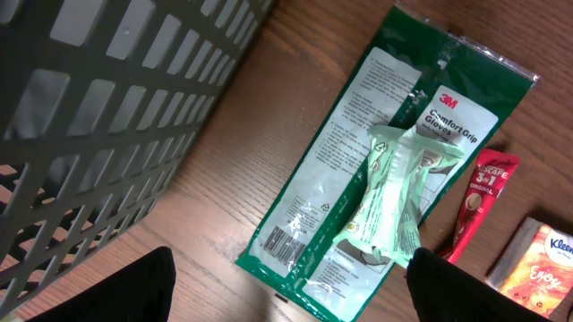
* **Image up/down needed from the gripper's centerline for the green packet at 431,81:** Up
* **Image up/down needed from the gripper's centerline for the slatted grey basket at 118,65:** Up
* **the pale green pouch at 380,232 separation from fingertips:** 0.17 metres
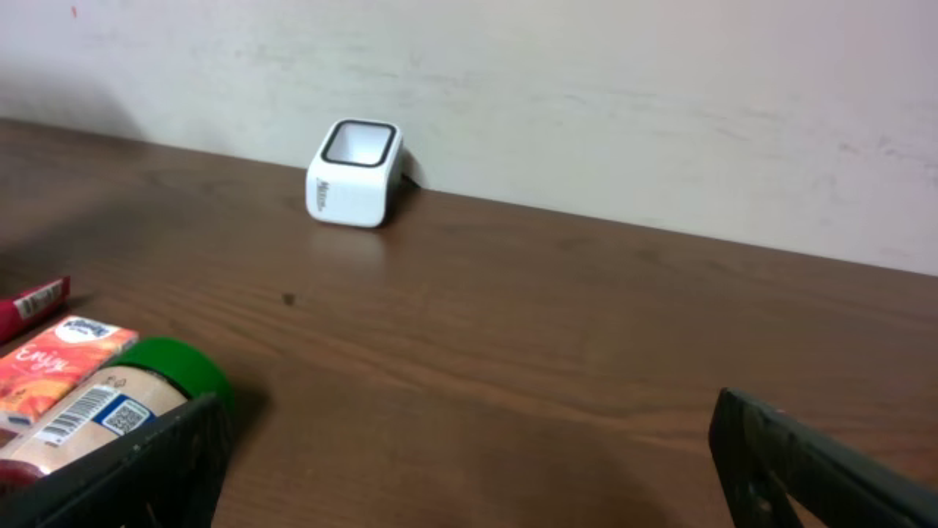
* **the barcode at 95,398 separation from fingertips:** 0.21 metres
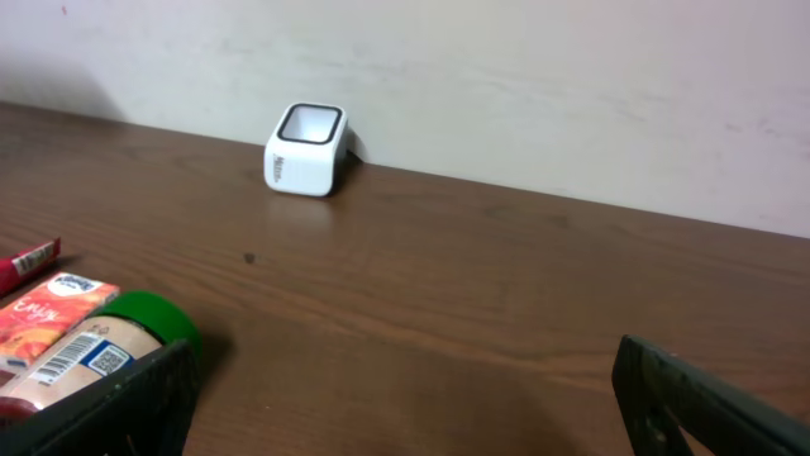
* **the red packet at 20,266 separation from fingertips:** 0.39 metres
